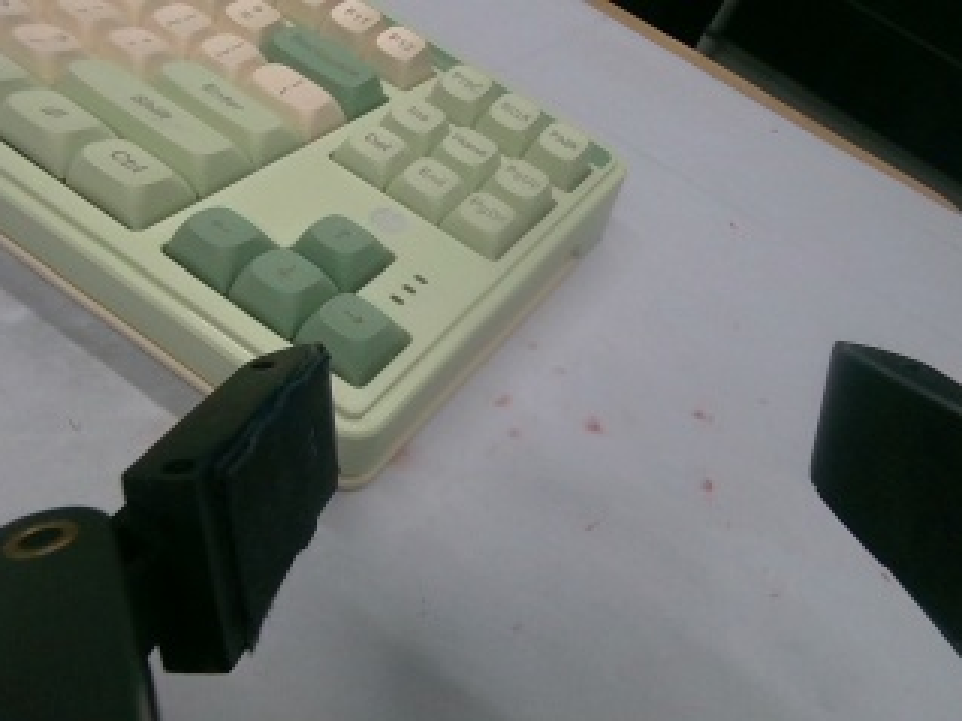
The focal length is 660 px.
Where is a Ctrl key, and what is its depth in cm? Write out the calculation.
Position in the image: (119, 173)
Opposite edges: (111, 212), (152, 155)
Span in the image = √((152 - 111)² + (212 - 155)²) = 70 px
Physical span ≈ 1.7 cm
Depth = focal length × physical span / span in the image = 660 × 1.7 / 70 = 16.0 cm
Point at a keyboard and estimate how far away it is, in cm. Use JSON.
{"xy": [263, 173], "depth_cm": 17.3}
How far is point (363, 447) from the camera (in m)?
0.140
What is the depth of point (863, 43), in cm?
139.5
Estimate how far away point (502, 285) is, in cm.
17.6
